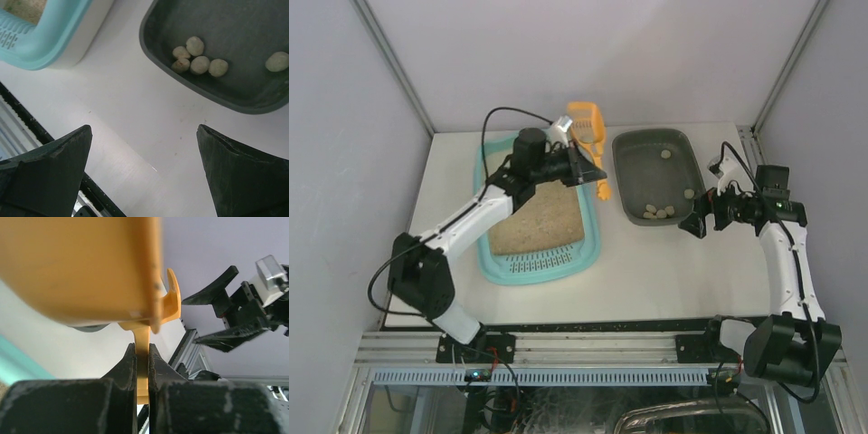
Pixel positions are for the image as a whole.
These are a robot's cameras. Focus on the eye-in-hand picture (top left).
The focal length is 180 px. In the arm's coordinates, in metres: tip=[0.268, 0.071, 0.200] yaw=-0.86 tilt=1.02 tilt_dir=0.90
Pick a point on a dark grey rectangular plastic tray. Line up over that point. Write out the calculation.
Dark grey rectangular plastic tray: pixel (235, 22)
Going straight down, the gripper lands at: (172, 127)
Gap right in the picture ≈ 0.115 m
Gap up in the picture ≈ 0.187 m
Picture right, in the arm's axes = (cos(yaw), sin(yaw)) = (cos(-0.86), sin(-0.86)) = (0.652, -0.758)
Picture up, in the arm's axes = (-sin(yaw), cos(yaw)) = (0.758, 0.652)
Move = gap right * picture right + gap up * picture up = 0.115 * (0.652, -0.758) + 0.187 * (0.758, 0.652) = (0.217, 0.035) m
Target = tip + move = (0.268, 0.071) + (0.217, 0.035) = (0.485, 0.106) m
Length of the move = sqrt(0.217^2 + 0.035^2) = 0.220 m
Lined up before moving (within 0.02 m)? 0.220 >= 0.02, so no
